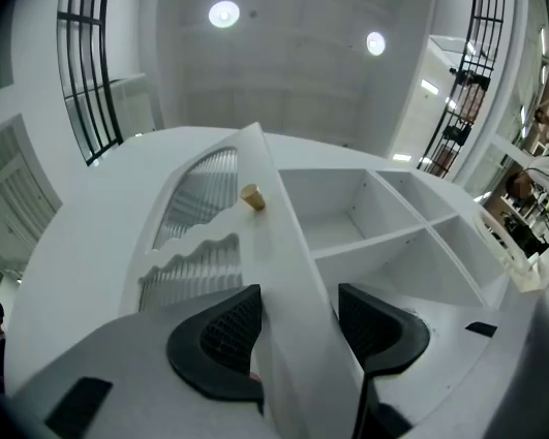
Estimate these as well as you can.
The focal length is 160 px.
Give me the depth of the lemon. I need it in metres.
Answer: I'd need a view that shows the lemon, and this one doesn't.
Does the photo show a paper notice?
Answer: No
Locate a knob and estimate the distance from the camera (metres).
Answer: (252, 197), 0.13 meters
